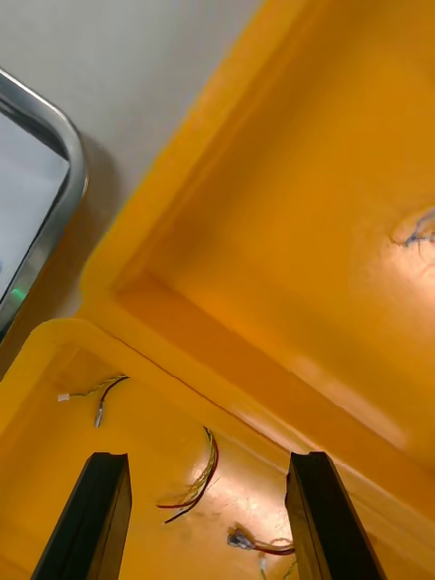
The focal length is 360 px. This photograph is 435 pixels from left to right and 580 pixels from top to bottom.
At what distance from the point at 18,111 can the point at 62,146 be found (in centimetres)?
4.9

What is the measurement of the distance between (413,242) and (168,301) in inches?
6.56

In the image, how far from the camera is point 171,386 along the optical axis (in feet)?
0.651

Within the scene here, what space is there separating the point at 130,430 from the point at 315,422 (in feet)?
0.476

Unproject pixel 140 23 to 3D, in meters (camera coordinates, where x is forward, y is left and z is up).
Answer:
(0.210, 0.041, 0.158)

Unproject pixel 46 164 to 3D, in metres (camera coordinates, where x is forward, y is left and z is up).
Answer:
(0.230, 0.106, 0.081)

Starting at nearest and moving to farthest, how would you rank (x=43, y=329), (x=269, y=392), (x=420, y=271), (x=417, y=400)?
(x=43, y=329), (x=269, y=392), (x=420, y=271), (x=417, y=400)

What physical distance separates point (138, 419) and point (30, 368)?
109 mm

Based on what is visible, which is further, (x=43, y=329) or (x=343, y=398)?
(x=343, y=398)

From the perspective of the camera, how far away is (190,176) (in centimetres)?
17.2

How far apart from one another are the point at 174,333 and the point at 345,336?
0.129 meters

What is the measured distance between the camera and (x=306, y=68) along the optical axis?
0.211 m

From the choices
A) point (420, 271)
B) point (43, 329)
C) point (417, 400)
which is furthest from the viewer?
point (417, 400)

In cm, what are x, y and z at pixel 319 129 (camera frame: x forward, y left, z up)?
(22.0, -6.8, 9.9)

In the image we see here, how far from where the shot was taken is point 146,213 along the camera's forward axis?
0.568 ft

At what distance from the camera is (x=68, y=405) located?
0.280 m

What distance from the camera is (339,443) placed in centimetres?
22.5

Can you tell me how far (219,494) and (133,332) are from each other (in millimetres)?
190

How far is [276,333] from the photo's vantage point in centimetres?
25.7

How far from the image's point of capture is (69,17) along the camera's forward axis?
210 millimetres

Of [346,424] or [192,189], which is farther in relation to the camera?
[346,424]

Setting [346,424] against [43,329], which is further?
[346,424]

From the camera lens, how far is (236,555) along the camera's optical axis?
0.315 m
